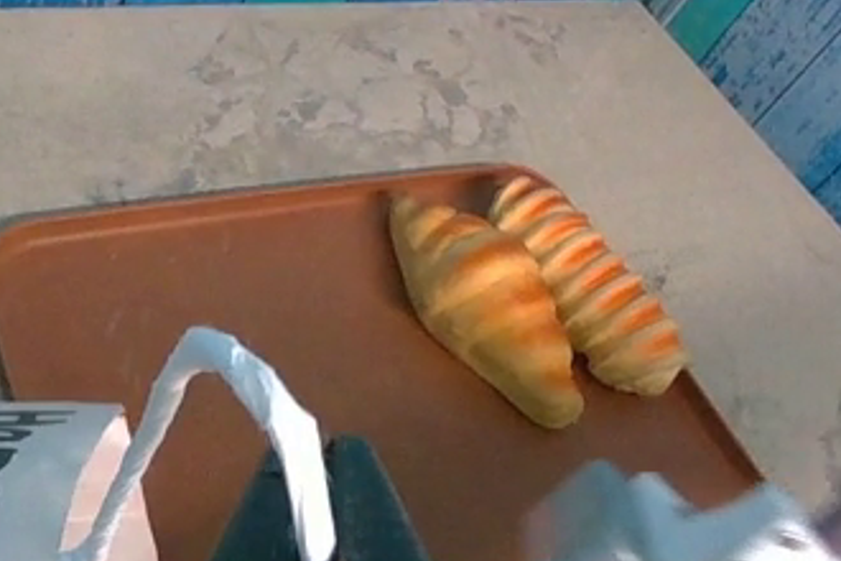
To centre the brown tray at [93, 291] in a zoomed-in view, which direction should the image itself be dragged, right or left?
right

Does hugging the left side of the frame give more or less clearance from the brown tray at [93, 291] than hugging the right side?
less

